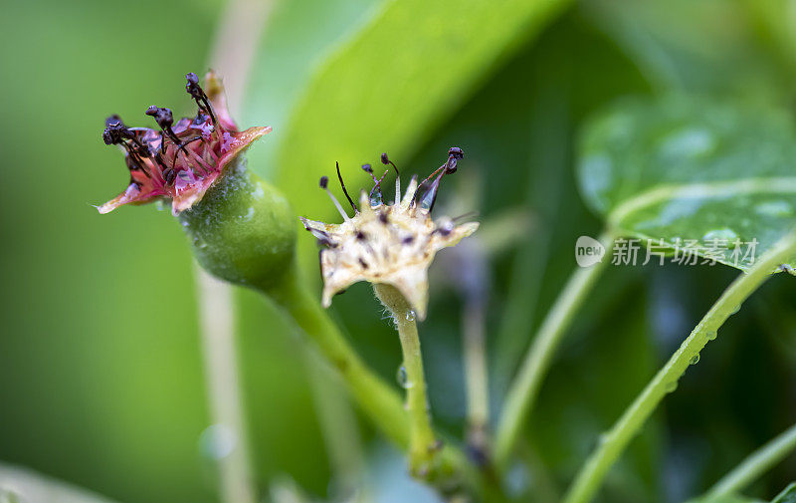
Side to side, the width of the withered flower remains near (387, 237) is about 1 cm.
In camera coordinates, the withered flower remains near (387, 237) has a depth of 7 cm.
